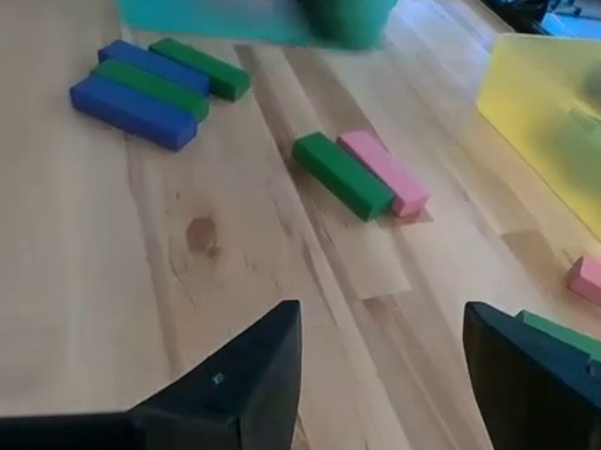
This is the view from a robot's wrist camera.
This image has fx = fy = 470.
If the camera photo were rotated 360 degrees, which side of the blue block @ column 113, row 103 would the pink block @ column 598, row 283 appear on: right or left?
Right

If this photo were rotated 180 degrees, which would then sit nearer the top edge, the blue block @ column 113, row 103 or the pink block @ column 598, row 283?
The pink block

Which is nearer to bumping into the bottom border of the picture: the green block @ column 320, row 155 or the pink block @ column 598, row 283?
The pink block

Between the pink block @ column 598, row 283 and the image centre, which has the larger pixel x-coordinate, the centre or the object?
The object

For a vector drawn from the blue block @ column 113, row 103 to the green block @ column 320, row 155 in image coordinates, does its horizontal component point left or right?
Right

